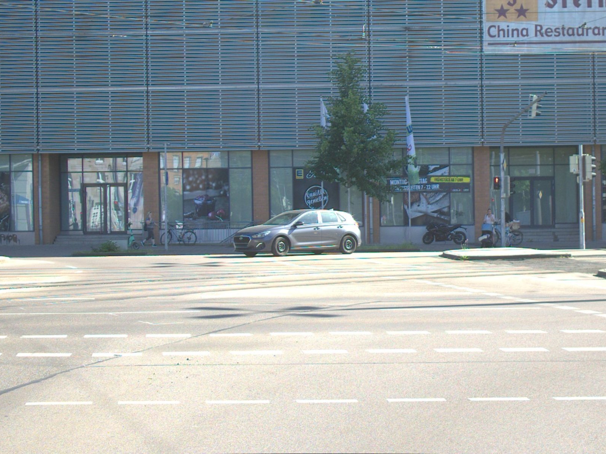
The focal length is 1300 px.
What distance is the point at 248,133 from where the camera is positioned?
62574 millimetres

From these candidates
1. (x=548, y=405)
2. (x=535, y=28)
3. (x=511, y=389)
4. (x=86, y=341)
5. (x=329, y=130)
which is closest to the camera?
(x=548, y=405)

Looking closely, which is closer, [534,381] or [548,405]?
[548,405]

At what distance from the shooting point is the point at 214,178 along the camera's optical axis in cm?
6332

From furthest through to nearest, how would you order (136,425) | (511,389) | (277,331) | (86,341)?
(277,331) → (86,341) → (511,389) → (136,425)

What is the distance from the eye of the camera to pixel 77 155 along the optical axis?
65690mm

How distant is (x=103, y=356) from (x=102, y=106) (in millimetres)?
51200

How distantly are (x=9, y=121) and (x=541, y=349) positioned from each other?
52596 mm

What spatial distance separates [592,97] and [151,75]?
2116 centimetres

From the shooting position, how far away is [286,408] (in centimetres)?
1002

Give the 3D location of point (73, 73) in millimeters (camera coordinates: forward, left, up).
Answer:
(63061, 11132, 7423)

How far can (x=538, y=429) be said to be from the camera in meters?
9.09

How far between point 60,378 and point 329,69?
5176 cm

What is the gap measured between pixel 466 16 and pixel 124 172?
18752 mm

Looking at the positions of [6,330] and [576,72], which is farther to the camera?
[576,72]

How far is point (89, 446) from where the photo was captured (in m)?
8.37

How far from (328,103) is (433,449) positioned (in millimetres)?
54578

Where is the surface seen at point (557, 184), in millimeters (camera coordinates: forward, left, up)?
(64533, -12701, 2118)

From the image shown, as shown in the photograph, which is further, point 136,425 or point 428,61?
point 428,61

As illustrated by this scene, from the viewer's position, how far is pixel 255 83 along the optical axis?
6254 cm

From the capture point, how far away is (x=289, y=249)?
39.9 m

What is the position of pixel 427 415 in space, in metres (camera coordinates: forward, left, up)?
(9.62, -0.92, -1.39)

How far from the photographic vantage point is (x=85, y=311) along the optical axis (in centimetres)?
1813
